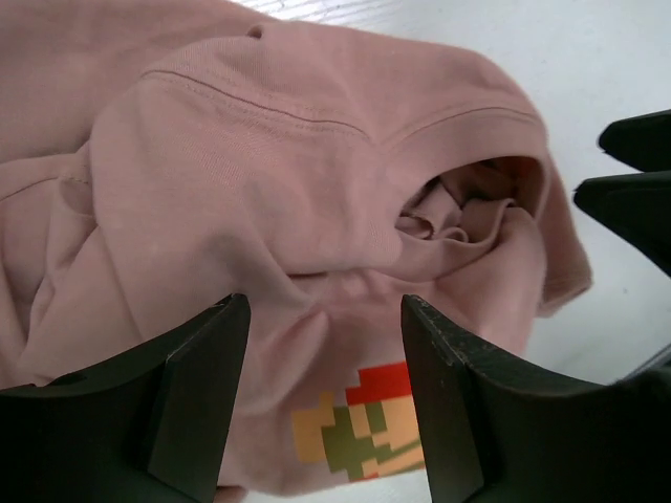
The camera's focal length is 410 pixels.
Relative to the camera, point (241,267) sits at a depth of 136 millimetres.
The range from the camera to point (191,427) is 91 millimetres.
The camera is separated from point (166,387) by 78 millimetres.
